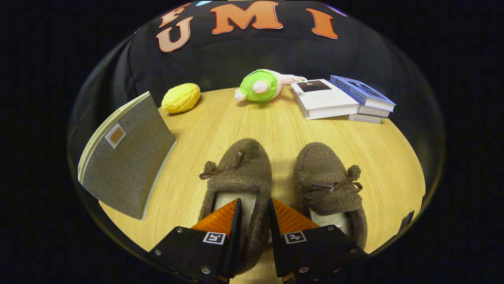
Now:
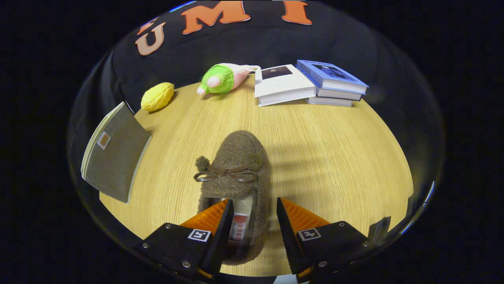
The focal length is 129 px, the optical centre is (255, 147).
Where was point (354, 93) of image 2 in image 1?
[385, 111]
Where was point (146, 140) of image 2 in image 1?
[171, 145]
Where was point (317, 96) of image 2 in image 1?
[358, 113]
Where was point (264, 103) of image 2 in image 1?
[312, 117]
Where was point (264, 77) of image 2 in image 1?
[304, 90]
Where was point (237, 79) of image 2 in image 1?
[279, 88]
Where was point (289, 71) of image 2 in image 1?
[327, 86]
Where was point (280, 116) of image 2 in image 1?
[331, 130]
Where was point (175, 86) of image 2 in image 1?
[201, 90]
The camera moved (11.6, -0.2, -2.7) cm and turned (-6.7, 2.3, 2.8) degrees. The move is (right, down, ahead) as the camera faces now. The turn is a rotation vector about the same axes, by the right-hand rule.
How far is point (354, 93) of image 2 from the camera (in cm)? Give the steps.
In image 1: (385, 111)
Lens distortion: too large to triangulate
Depth by eye ≈ 25.6 cm
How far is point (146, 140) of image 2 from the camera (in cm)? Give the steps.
In image 1: (171, 145)
Lens distortion: too large to triangulate
Depth by eye ≈ 30.9 cm
